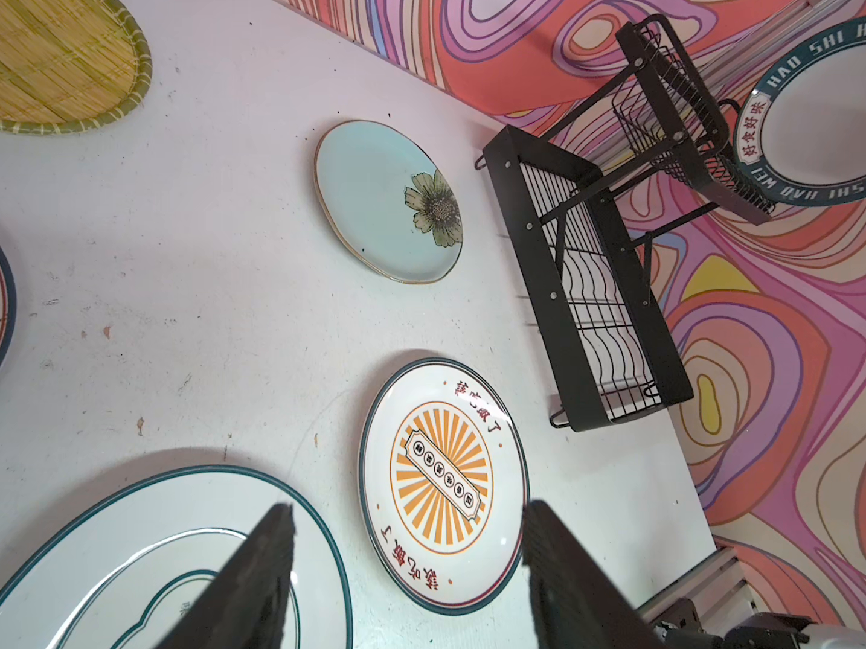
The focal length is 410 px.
**For a two-finger grasp, how wide is the pale green flower plate @ [383, 191]? Tell me briefly.**
Around 0.197 m across.

**Estimate depth: the black dish rack @ [613, 354]. Tell me briefly.**
Roughly 0.621 m from the viewpoint.

**How far into the scene is the pale green flower plate @ [383, 191], counting from the camera? Tell me briefly.**
Somewhere near 0.479 m.

